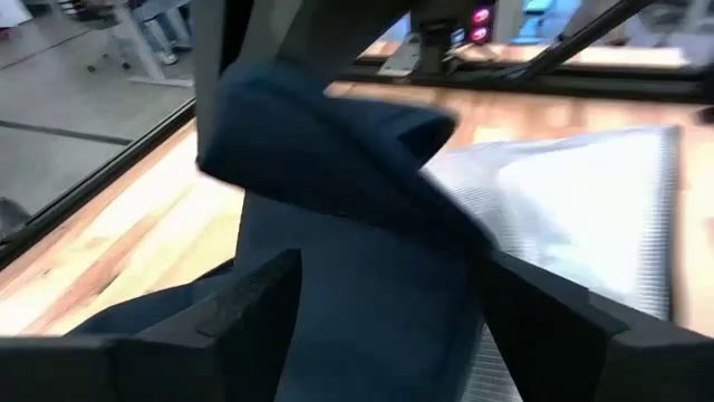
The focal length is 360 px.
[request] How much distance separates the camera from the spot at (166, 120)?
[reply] 57.3 centimeters.
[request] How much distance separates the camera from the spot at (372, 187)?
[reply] 9.4 centimeters.
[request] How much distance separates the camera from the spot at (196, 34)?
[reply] 8.9 centimeters.
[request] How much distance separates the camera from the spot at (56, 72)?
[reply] 372.4 centimeters.
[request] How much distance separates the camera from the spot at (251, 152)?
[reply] 8.8 centimeters.
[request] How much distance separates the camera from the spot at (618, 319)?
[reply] 6.3 centimeters.
